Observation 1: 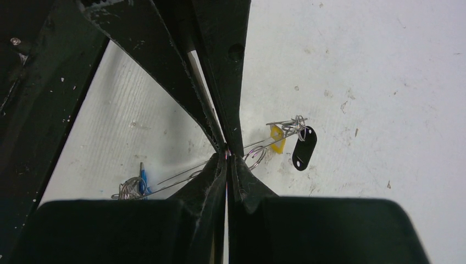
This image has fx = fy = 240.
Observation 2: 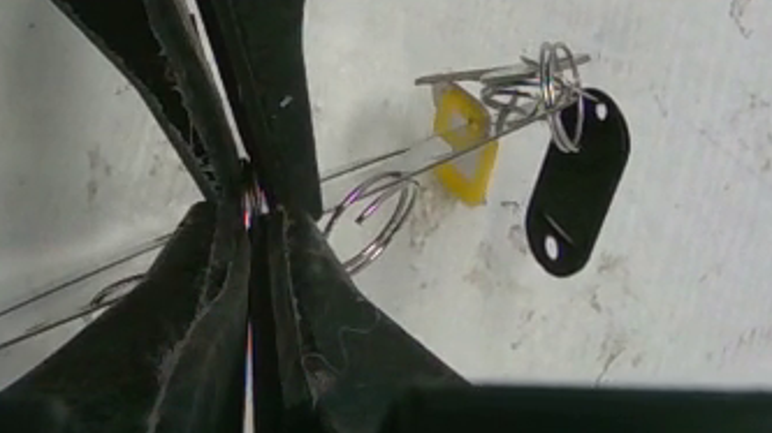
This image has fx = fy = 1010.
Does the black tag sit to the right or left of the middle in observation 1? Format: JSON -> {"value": "right"}
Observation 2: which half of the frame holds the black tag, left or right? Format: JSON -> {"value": "right"}
